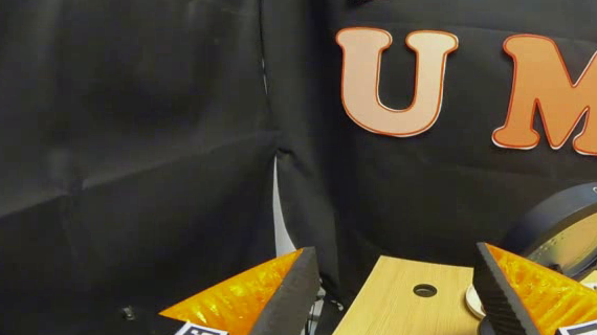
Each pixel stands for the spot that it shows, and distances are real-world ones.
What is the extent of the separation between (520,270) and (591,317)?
0.046 meters

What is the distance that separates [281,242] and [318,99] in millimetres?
570

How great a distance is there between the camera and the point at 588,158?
1.910 feet

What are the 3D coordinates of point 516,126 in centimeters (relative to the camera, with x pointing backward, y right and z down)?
(-65.8, 50.8, -9.6)

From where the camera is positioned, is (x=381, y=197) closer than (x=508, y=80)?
No

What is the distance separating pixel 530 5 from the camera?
0.552m

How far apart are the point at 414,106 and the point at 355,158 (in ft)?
0.827

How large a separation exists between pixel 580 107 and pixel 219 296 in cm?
82.5

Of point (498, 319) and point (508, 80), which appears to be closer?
point (498, 319)

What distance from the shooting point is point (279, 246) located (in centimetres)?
115.4

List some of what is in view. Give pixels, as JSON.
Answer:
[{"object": "lid", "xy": [573, 230]}]

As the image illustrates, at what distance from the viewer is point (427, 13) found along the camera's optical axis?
698 mm

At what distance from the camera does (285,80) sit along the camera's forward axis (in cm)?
96.9

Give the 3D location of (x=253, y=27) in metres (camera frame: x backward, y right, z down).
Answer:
(-0.903, -0.152, -0.451)

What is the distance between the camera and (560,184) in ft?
2.092

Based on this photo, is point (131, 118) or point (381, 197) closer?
point (131, 118)

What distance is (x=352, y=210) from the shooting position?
1.072m

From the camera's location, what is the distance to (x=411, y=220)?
908 millimetres
